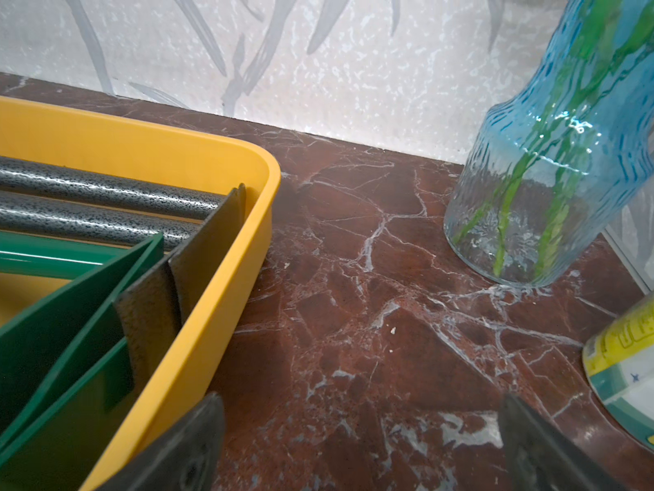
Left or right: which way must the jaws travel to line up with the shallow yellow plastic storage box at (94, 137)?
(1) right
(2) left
2
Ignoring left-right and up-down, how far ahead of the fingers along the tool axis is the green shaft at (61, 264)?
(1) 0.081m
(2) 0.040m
1
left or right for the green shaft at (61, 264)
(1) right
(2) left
2
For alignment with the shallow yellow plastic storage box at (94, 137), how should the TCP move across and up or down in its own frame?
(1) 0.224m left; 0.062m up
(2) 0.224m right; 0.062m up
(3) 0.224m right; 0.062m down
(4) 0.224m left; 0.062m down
1
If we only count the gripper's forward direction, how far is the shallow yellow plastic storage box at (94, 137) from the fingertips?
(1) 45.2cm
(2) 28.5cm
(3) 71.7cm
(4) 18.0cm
4
